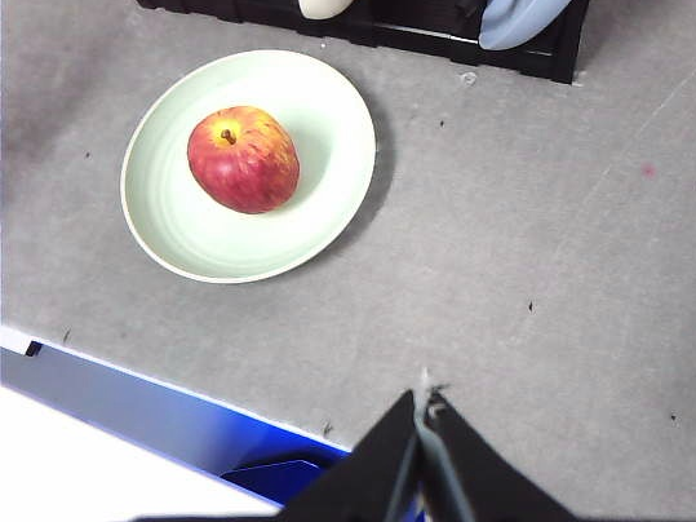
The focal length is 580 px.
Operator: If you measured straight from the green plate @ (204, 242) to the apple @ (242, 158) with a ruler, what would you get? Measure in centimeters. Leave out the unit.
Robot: 8.7
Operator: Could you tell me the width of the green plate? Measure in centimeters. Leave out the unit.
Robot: 20.1
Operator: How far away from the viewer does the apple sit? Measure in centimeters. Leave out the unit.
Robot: 39.0
